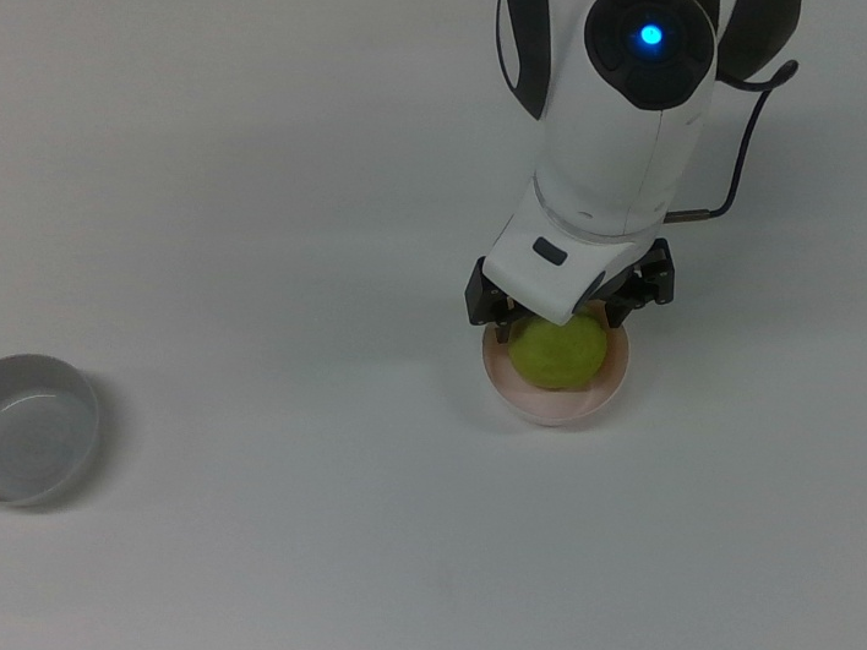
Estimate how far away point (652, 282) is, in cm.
80.2
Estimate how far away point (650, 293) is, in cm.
81.7
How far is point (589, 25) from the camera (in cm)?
55.8
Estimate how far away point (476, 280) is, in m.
0.788
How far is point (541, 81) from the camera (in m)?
0.619
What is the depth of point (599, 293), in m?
0.740
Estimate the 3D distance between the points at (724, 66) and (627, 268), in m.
0.147
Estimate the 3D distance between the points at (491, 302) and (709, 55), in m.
0.281
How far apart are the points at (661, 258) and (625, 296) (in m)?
0.045
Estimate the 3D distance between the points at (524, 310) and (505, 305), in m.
0.029
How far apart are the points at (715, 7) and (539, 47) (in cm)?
10.8
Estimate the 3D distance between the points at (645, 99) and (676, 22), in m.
0.045
